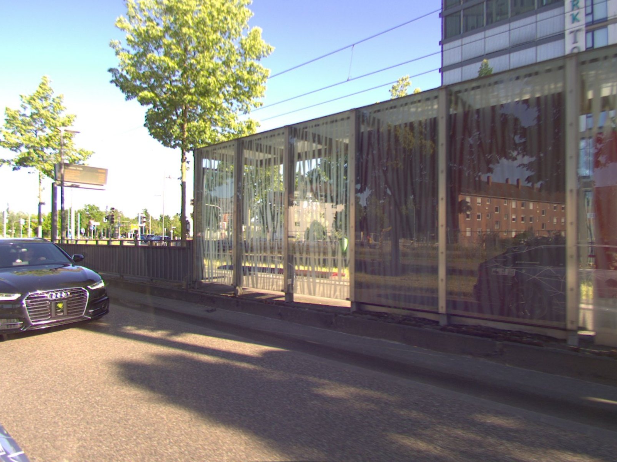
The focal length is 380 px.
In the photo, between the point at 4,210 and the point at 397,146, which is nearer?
the point at 397,146

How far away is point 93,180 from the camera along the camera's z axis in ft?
44.3

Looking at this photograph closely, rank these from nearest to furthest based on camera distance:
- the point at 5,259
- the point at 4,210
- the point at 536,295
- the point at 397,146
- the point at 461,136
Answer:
the point at 536,295
the point at 461,136
the point at 397,146
the point at 5,259
the point at 4,210

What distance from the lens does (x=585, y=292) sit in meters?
3.69

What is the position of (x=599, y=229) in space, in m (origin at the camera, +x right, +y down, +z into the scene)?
(2.70, -0.01, 3.72)

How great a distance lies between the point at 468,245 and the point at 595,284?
1156mm

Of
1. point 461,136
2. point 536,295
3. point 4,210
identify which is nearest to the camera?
point 536,295

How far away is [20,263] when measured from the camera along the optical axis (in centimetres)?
677

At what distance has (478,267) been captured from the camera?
14.2 ft

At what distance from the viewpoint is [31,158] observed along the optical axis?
1400 centimetres

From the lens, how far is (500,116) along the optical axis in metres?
4.25

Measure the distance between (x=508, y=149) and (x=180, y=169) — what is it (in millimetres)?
6800

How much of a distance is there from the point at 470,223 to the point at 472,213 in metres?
0.12

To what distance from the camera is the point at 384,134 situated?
5.07m

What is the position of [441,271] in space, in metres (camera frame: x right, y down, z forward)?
(1.51, 0.45, 4.50)

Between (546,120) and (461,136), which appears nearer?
(546,120)

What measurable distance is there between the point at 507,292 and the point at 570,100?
1.96m

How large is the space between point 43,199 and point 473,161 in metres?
16.3

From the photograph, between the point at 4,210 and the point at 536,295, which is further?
the point at 4,210

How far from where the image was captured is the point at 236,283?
25.8 feet

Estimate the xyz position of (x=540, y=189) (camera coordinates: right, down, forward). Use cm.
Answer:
(232, -40, 398)

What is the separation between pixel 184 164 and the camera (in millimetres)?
8668

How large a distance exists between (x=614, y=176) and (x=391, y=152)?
225 cm
